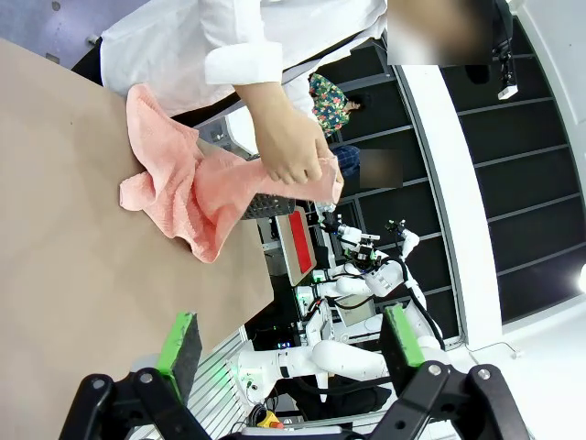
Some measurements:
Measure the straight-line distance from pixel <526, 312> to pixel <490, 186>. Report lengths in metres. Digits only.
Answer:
2.00
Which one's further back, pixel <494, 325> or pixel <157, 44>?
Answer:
pixel <494, 325>
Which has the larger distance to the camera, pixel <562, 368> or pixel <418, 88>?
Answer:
pixel <418, 88>
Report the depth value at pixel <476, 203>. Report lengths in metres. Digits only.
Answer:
4.19
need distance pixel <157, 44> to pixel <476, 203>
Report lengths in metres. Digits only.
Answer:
4.61
